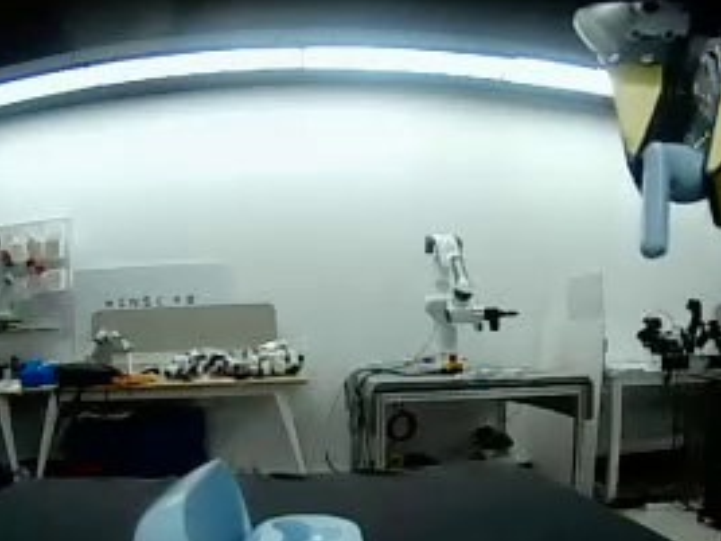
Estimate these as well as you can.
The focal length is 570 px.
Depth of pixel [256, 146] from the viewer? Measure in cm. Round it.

332 cm

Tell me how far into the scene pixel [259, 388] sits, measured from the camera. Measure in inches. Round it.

101 in

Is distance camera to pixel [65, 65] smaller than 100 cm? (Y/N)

N

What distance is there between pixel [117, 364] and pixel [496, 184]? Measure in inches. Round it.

96 in

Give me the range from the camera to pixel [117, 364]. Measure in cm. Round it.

286 cm

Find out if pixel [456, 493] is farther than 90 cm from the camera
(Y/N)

N

